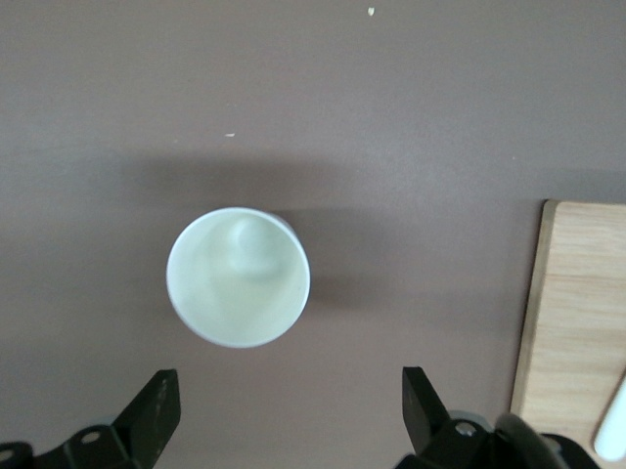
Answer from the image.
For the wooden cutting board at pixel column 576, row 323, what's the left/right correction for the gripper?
Right by 20.0 cm
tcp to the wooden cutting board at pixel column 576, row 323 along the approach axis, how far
10.3 cm
